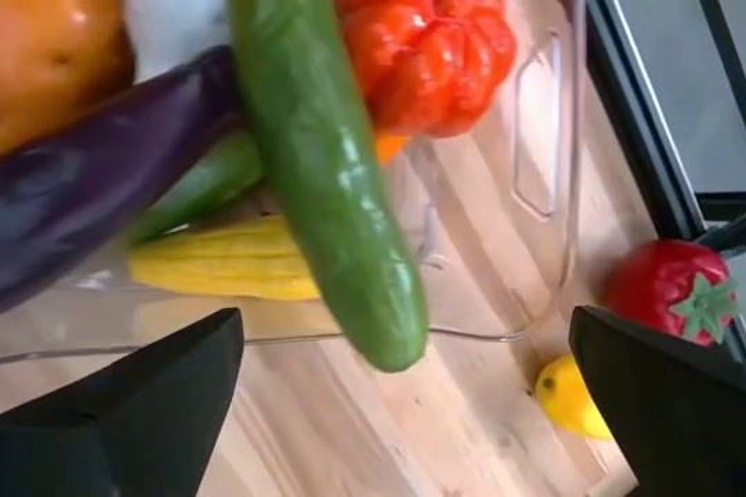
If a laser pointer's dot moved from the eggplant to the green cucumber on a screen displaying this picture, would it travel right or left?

Right

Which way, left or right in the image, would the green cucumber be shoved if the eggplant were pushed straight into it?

Right

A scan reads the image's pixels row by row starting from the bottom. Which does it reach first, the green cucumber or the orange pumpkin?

The green cucumber

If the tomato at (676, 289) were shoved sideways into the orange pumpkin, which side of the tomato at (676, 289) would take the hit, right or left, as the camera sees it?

Left

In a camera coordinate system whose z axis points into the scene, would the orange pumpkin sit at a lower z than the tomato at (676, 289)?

Yes

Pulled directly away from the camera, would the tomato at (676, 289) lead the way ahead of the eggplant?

Yes

